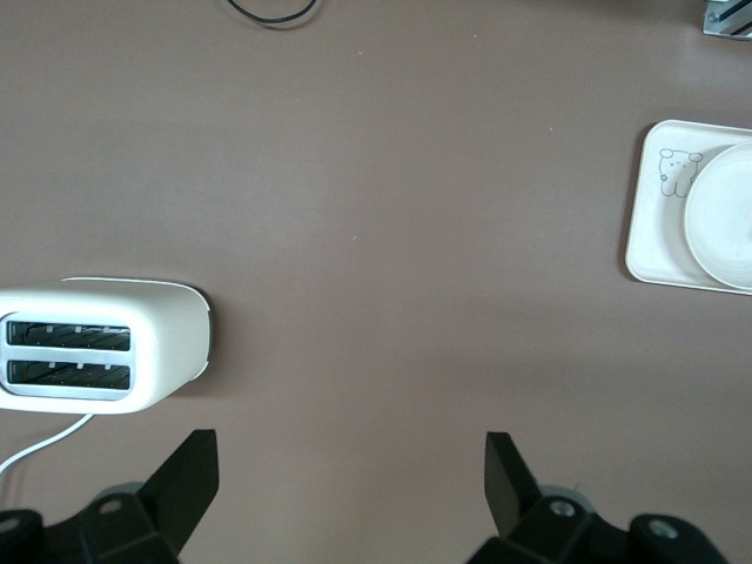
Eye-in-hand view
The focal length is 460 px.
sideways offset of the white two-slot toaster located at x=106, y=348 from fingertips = Left: 0.282 meters.
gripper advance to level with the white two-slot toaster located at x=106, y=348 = 0.317 meters.
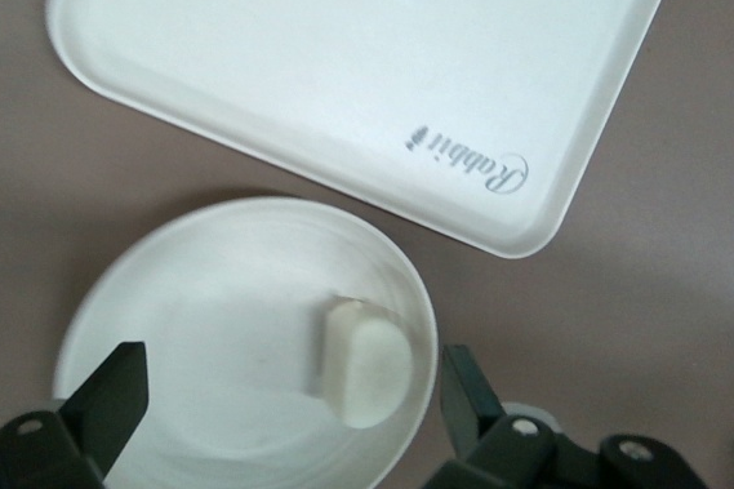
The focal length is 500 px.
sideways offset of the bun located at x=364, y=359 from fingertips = Right: 0.030 meters.
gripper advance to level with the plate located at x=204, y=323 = 0.097 meters.
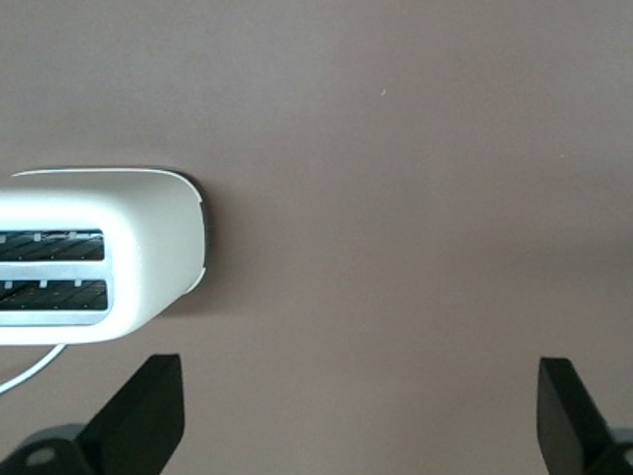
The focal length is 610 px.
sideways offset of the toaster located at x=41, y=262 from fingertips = Left: 0.284 meters.
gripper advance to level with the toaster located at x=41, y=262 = 0.327 meters.
